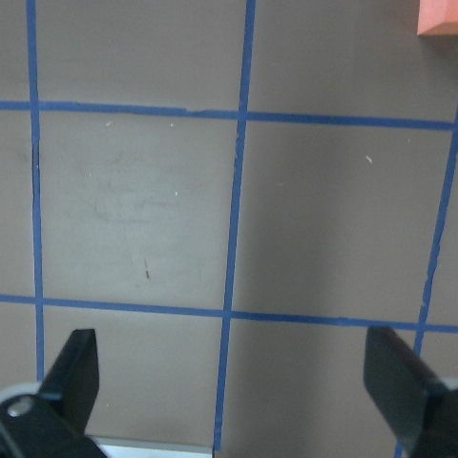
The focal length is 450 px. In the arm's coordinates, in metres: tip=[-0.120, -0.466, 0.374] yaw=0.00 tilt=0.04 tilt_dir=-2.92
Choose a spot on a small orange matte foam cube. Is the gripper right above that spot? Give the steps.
Small orange matte foam cube: at (442, 16)
Going straight down, the gripper lands at: (226, 192)
Error right in the image ≈ 0.205 m
Error up in the image ≈ 0.174 m
Image right, in the arm's axes = (cos(yaw), sin(yaw)) = (cos(0.00), sin(0.00)) = (1.000, 0.000)
Image up, in the arm's axes = (-sin(yaw), cos(yaw)) = (0.000, 1.000)
Move = error right × image right + error up × image up = 0.205 × (1.000, 0.000) + 0.174 × (0.000, 1.000) = (0.205, 0.174) m
New position = tip + move = (-0.120, -0.466) + (0.205, 0.174) = (0.085, -0.292) m
Distance to move = √(0.205² + 0.174²) = 0.269 m
Lined up (within 0.02 m)? 0.269 ≥ 0.02, so no
